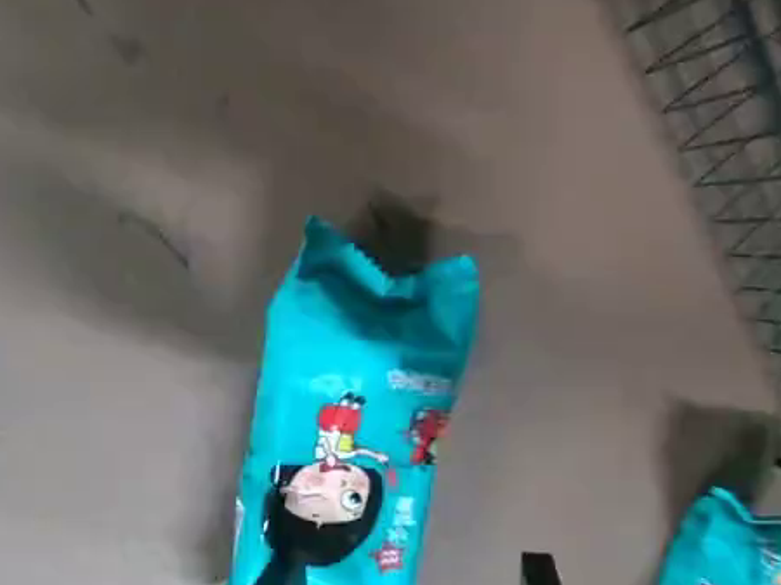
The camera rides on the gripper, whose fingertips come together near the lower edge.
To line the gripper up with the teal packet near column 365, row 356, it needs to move 0.5 inches to the left.
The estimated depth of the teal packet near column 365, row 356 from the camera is 6.4 inches.
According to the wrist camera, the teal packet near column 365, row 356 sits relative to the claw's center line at 2.0 inches up.
